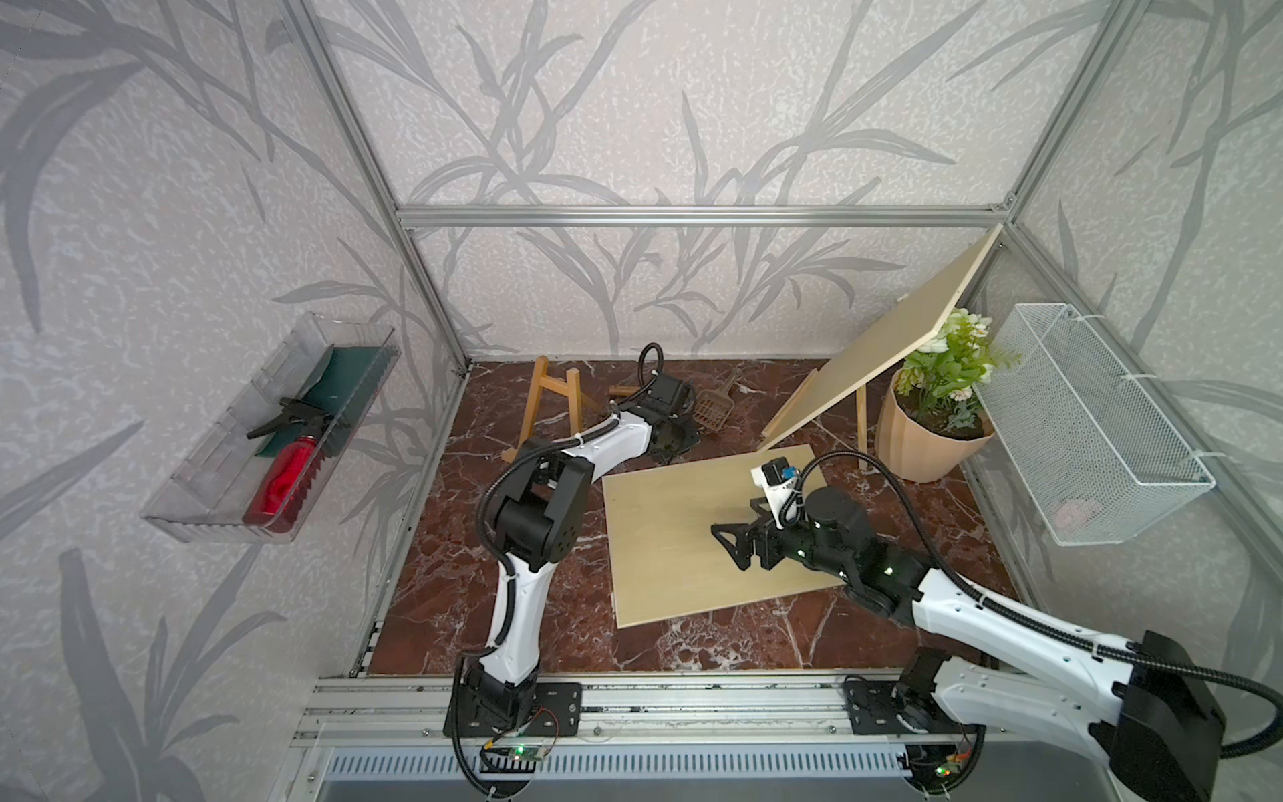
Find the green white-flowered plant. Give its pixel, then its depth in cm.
(948, 373), 84.0 cm
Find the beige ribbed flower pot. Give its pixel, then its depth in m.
(905, 449), 0.932 m
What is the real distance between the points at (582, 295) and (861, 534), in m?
0.805
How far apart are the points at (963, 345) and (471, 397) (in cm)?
102.3
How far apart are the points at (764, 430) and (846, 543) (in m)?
0.418
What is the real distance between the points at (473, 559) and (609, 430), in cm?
45.4
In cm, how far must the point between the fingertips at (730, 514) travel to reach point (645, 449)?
17.0
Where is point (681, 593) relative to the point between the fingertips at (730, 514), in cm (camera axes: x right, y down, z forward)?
-7.4, 15.6, 8.6
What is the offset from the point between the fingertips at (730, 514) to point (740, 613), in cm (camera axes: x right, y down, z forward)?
2.5, 18.7, 7.4
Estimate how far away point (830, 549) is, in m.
0.609
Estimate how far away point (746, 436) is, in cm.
108.8
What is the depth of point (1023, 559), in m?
0.954
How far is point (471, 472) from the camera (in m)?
1.033
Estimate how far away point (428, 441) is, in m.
1.130
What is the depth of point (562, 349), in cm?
125.2
